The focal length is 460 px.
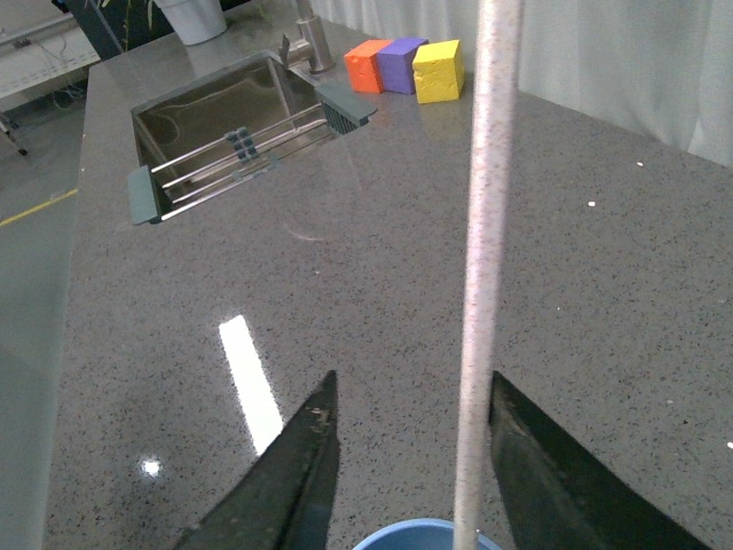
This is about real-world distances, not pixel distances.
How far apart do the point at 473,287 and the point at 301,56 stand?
0.90 m

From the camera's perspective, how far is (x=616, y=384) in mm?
294

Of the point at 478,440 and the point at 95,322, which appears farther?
the point at 95,322

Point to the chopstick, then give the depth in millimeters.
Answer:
(486, 242), 79 millimeters

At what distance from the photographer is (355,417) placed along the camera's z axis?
1.078ft

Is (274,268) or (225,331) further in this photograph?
(274,268)

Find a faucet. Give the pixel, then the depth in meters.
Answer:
(309, 41), 0.841 meters

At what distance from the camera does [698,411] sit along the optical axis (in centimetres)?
26.8

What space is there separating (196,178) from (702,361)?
28.53 inches

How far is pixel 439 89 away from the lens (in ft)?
2.10

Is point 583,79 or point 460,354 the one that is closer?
point 460,354

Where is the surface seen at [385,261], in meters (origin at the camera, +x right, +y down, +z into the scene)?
(0.018, -0.018, 0.443)

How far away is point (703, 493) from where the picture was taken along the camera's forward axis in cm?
23.9

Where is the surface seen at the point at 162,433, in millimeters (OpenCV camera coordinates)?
(-165, 123, 365)

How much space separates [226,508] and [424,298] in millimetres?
340

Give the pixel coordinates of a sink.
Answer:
[225,122]

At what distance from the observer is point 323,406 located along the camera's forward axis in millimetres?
84

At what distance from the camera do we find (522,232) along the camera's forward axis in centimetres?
42.0

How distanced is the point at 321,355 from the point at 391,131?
1.238 feet

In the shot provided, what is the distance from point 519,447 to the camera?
0.08m
